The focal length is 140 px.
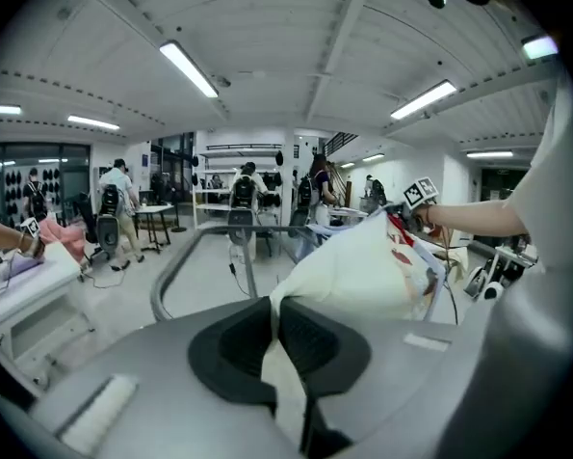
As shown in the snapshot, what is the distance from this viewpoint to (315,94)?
6.174 ft

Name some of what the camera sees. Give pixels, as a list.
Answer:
- cream cloth (356, 272)

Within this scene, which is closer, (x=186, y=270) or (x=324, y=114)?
(x=186, y=270)

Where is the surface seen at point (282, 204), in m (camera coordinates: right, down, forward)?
(-0.088, -0.580, 3.380)

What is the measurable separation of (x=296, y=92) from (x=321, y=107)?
2.398 feet

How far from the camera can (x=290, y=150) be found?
310.6 centimetres

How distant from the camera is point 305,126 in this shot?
9.730ft

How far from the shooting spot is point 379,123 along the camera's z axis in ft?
8.972

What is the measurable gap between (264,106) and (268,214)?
8.009ft

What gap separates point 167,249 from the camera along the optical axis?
2139 mm

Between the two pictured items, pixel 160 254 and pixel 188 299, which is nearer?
pixel 188 299

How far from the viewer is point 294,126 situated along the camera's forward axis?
2944 millimetres

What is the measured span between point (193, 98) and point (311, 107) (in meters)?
2.348

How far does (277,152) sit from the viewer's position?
8.554 feet

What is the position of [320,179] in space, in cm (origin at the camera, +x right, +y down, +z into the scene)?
(46.5, -67.4, 190.6)

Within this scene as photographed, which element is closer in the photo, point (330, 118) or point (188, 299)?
point (188, 299)

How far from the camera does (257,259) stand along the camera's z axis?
2.183 m

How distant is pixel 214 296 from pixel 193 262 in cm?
88.2
